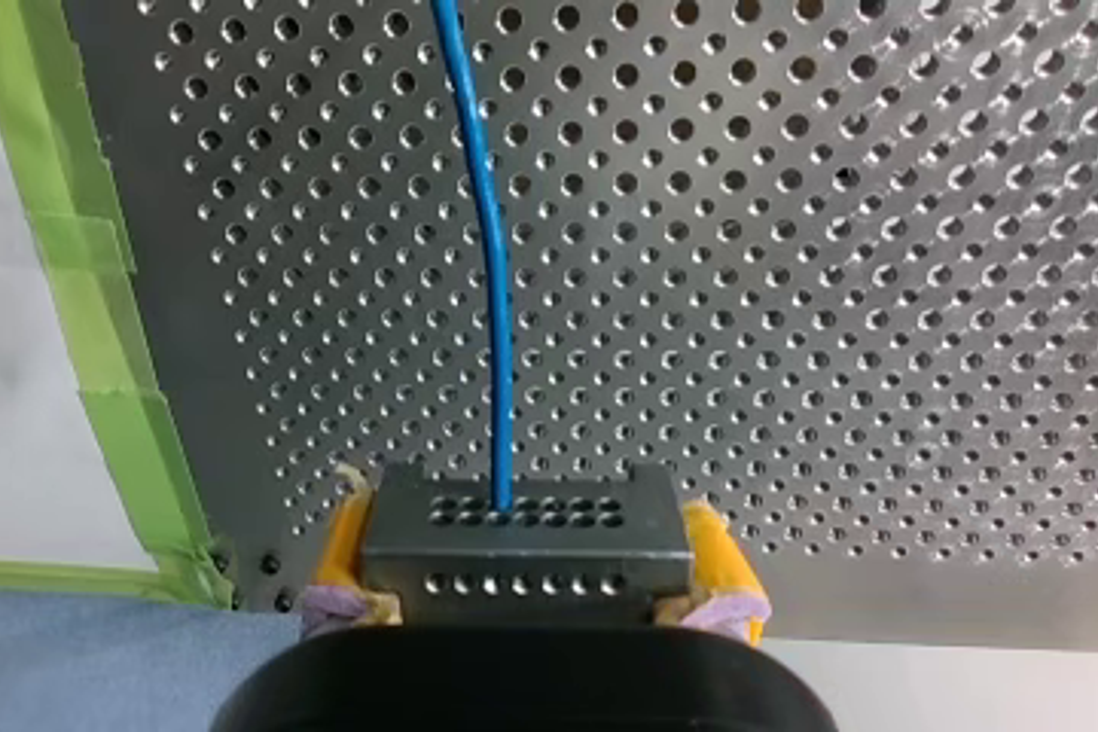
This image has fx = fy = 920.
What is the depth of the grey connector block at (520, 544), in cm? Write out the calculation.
True span ≈ 4.1 cm
Endpoints: (361, 543), (688, 547)
Span in pixels = √((688 − 361)² + (547 − 543)²) = 327 px
Distance = focal length × true span ÷ span in pixels = 920 × 4.1 ÷ 327 = 11.5 cm
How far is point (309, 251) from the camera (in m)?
0.384
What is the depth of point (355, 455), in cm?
44.7
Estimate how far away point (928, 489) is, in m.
0.419
